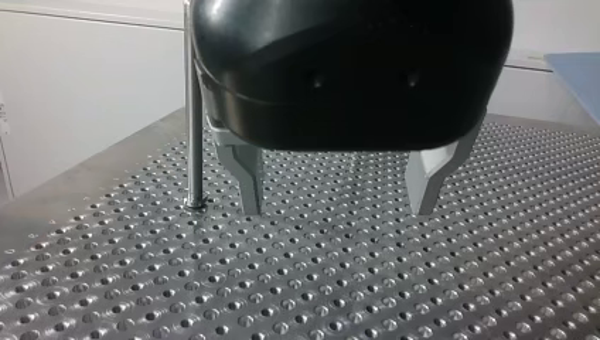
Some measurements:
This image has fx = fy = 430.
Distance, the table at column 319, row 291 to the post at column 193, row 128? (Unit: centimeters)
15.5
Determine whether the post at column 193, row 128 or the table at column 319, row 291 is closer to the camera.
table
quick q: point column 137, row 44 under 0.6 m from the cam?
No.
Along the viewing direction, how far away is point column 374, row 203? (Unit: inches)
15.4
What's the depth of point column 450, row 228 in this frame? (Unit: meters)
0.362
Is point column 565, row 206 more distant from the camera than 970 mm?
No.
